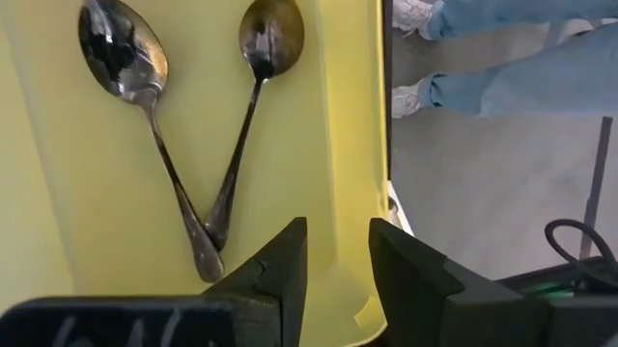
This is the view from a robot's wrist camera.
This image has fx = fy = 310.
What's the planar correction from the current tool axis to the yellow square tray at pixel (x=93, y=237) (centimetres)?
Left by 14.4cm / down by 4.4cm.
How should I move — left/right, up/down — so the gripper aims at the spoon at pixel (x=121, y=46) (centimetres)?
Left by 11.1cm / up by 6.4cm.
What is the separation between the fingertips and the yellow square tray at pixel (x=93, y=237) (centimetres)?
16.5cm.
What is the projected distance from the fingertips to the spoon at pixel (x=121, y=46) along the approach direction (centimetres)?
8.0cm.
